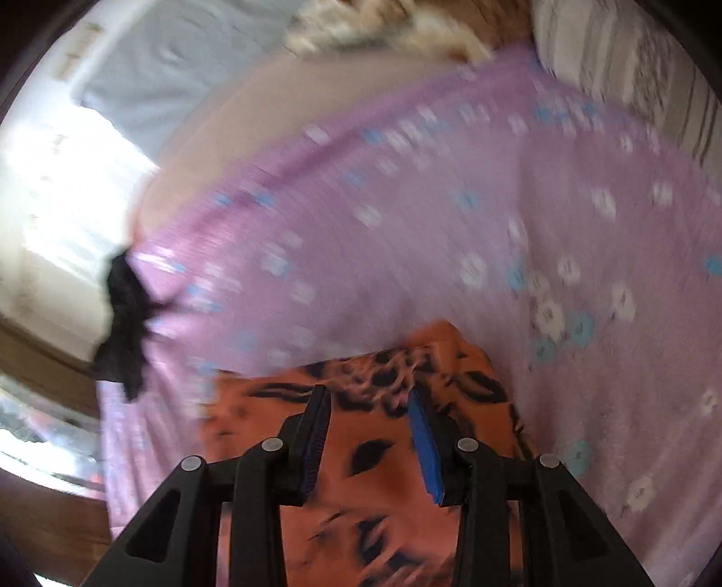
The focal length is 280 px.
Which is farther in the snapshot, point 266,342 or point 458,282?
point 266,342

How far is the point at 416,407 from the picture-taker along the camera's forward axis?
0.333ft

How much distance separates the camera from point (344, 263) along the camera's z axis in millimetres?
235

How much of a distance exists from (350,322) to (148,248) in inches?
15.70

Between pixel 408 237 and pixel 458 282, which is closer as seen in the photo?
pixel 458 282

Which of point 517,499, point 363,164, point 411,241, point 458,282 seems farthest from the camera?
point 363,164

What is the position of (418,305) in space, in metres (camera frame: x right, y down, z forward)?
(0.036, -0.009, 0.185)

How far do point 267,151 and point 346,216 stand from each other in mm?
165

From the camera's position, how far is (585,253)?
5.19 inches

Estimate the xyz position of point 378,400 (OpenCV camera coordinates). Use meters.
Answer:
(0.007, 0.042, 0.137)

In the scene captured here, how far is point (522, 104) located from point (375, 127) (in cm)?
18.5

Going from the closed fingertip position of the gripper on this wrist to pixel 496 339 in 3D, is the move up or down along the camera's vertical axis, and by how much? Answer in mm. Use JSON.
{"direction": "up", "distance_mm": 24}

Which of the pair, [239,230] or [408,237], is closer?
[408,237]

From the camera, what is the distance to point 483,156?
205 millimetres

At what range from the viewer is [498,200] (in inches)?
7.12

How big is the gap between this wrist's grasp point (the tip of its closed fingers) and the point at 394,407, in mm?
15

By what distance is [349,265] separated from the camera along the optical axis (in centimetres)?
23.2

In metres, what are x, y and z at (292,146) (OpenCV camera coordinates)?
(-0.093, -0.218, 0.295)

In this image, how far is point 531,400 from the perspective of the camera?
124mm

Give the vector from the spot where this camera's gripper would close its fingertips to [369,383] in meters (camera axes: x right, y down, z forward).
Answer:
(0.001, -0.002, 0.016)

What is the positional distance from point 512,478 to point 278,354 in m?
0.207

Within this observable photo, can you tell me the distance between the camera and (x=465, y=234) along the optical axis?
18.7cm

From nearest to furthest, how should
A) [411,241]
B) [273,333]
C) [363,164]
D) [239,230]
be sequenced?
[411,241] < [273,333] < [363,164] < [239,230]

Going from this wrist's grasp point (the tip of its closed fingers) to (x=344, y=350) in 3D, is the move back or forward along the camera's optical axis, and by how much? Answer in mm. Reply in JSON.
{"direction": "forward", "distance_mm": 71}

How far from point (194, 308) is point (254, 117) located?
286 millimetres

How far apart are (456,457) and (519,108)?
0.337m

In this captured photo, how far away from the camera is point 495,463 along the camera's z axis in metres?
0.066
